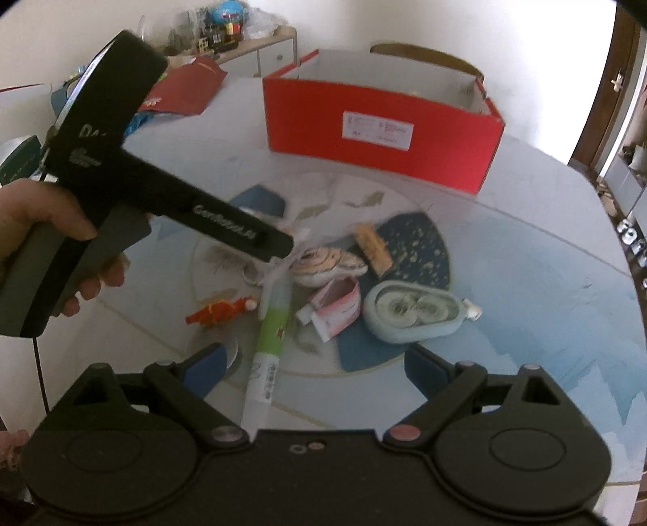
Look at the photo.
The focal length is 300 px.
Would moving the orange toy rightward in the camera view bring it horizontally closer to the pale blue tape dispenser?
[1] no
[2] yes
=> [2]
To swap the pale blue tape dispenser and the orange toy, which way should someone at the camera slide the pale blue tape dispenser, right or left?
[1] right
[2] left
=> [2]
